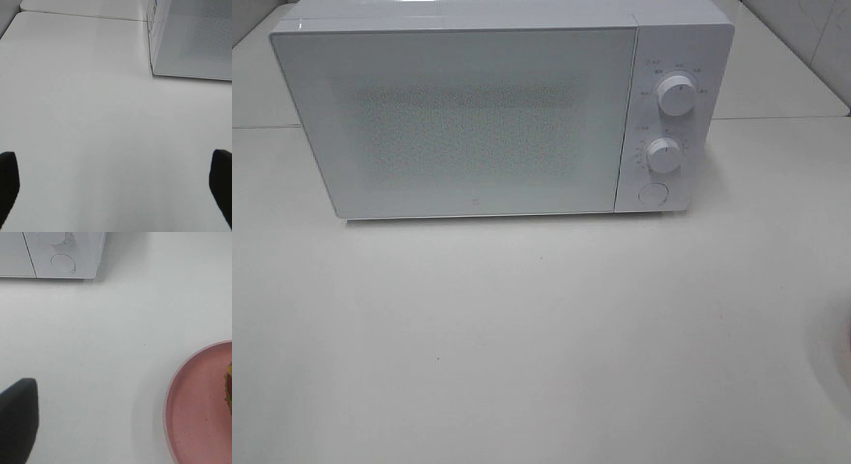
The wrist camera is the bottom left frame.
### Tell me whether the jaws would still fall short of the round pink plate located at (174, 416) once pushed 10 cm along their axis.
yes

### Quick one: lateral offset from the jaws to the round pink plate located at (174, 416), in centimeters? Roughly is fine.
4 cm to the right

